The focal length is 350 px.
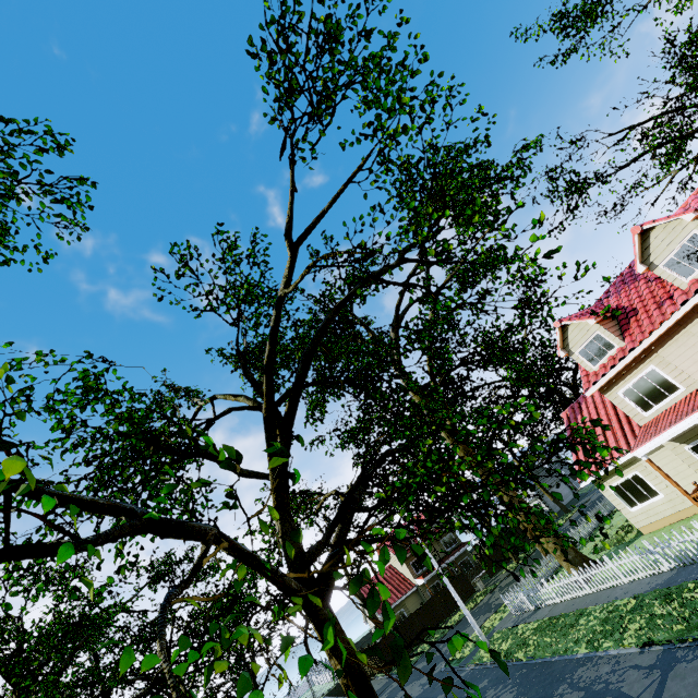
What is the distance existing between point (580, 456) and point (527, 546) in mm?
18631

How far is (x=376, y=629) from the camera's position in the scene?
1606 millimetres

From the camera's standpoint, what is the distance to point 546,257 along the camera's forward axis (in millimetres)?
3711

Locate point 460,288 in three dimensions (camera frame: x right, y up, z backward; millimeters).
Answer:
(13924, 7539, -43469)

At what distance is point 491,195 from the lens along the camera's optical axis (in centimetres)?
948

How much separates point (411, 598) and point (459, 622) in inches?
441

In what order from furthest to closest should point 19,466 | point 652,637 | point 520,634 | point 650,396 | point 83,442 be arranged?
1. point 520,634
2. point 650,396
3. point 652,637
4. point 83,442
5. point 19,466

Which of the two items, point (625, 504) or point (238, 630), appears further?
point (625, 504)

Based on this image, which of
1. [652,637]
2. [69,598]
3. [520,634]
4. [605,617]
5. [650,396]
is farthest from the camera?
[520,634]

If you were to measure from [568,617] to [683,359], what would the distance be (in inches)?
468

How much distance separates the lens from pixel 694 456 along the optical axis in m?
14.2

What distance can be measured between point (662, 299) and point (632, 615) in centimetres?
1167

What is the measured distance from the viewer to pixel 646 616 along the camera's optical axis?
1127 centimetres

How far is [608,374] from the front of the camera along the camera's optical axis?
15.6m

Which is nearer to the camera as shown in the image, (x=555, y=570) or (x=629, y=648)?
(x=629, y=648)

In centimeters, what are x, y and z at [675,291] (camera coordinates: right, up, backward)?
(1257, 220, -1343)

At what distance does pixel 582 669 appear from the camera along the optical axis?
1134 cm

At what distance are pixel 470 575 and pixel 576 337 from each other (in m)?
36.6

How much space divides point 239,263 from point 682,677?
1395 centimetres

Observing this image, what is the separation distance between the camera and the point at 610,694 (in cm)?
945

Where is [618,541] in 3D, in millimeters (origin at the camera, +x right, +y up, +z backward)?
(14732, -10506, -19047)

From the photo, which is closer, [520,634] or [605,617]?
[605,617]

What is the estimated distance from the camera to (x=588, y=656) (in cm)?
1186
